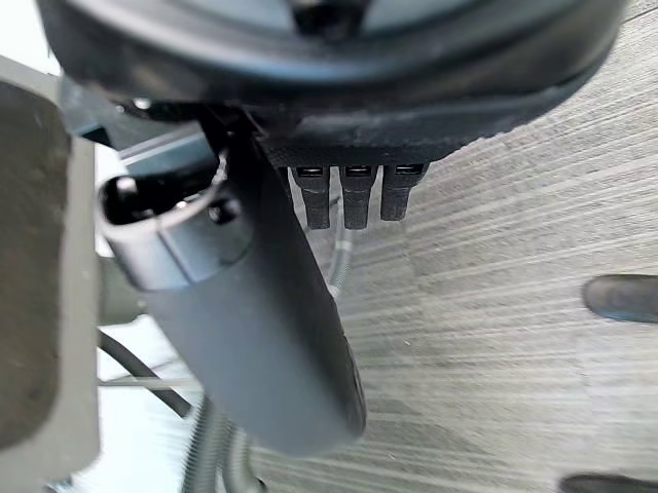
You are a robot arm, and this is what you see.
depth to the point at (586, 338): 485 millimetres.
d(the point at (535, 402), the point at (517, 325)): 129 millimetres.
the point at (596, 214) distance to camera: 484 millimetres.
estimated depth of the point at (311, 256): 61 millimetres.
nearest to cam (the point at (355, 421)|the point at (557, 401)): The point at (355, 421).
